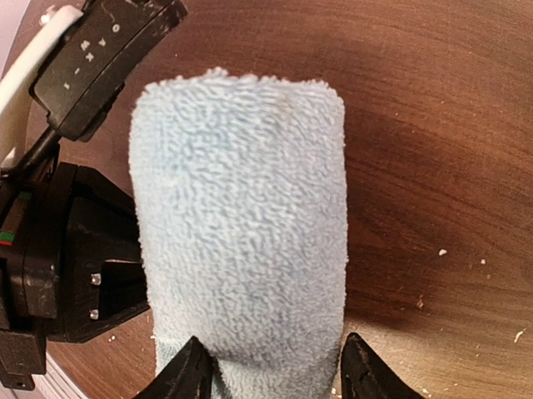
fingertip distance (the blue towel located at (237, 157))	6.9 cm
